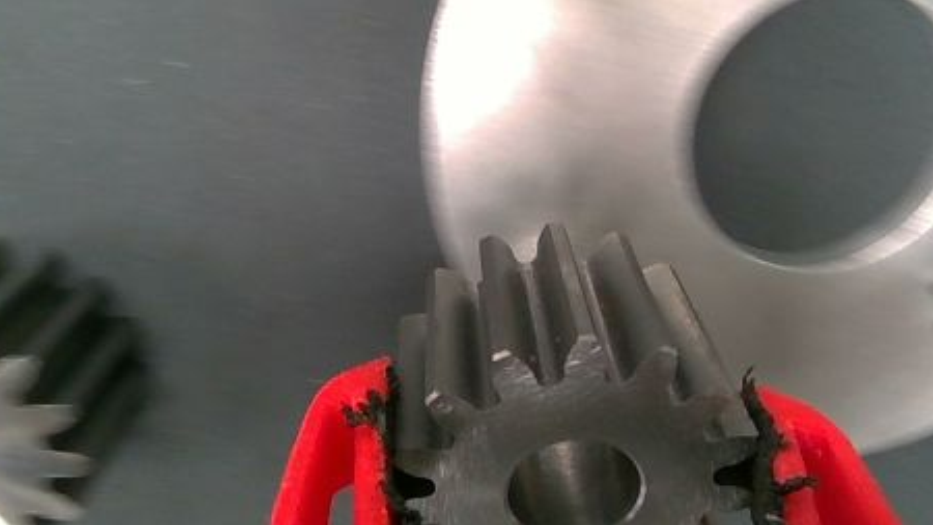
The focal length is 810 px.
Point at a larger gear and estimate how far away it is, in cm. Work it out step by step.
Position in the image: (575, 418)
Endpoints: (396, 448), (733, 388)
Span in pixels = √((733 - 396)² + (448 - 388)²) = 342 px
True span ≈ 3.5 cm
Depth = focal length × true span / span in pixels = 810 × 3.5 / 342 = 8.3 cm
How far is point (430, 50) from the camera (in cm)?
14.1
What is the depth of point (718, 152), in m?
0.15
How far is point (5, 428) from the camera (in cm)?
12.9
